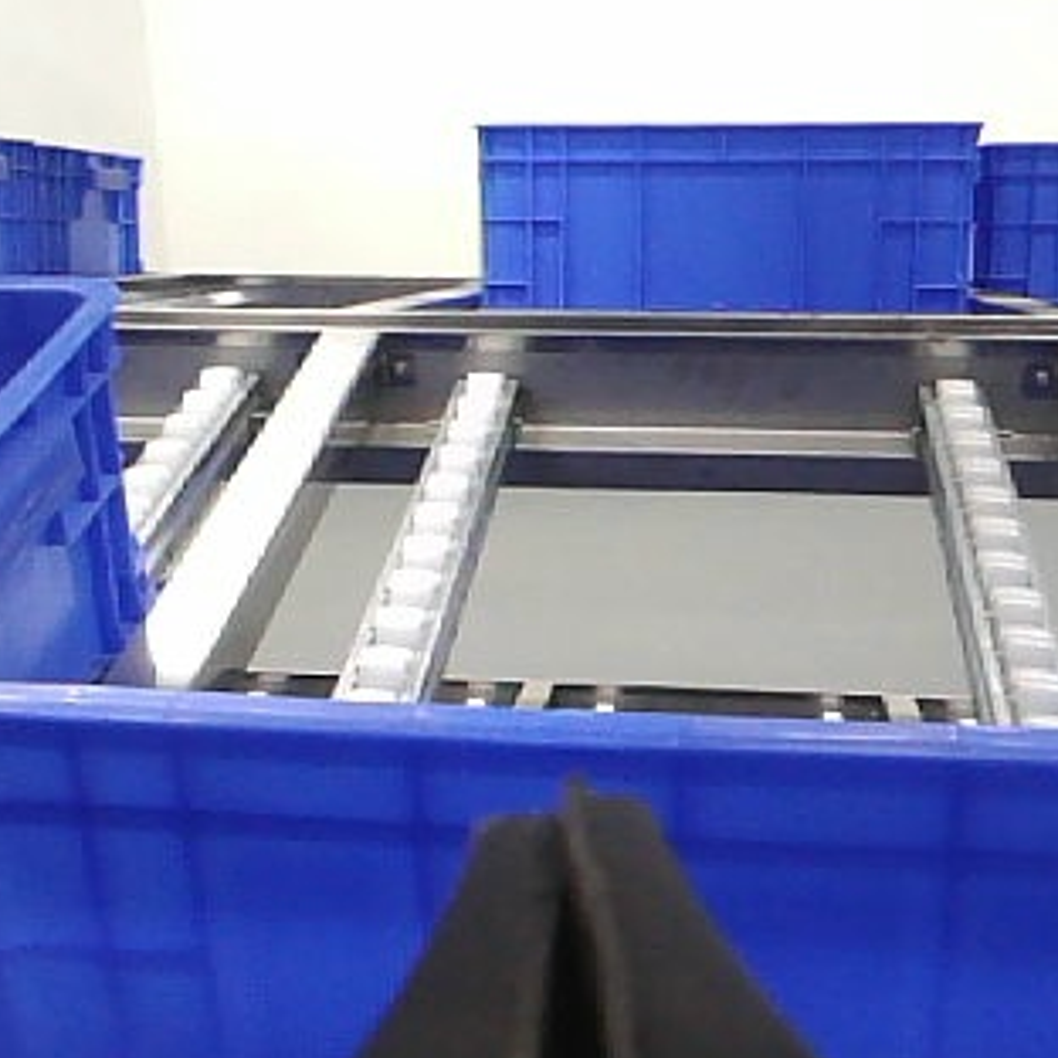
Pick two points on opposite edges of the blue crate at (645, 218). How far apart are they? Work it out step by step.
True size ~ 41.9 cm
Edges: (483, 218), (968, 218)
Size in the image = 968 - 483 = 485 px
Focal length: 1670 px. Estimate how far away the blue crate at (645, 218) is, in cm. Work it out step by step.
Depth = focal length * true size / size in the image = 1670 * 41.9 / 485 = 144.3 cm
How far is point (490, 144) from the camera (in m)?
1.454
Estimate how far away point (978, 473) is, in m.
0.968
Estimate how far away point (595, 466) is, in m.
1.093
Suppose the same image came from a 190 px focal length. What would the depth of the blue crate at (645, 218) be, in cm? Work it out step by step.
Depth = focal length * true size / size in the image = 190 * 41.9 / 485 = 16.4 cm
